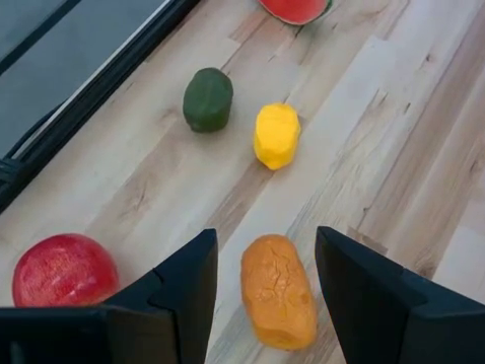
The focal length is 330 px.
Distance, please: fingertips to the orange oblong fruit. 16.0 centimeters
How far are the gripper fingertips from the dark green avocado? 25.9 centimeters
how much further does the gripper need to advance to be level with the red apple 12.2 centimeters
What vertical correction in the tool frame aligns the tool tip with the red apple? 9.7 centimeters down
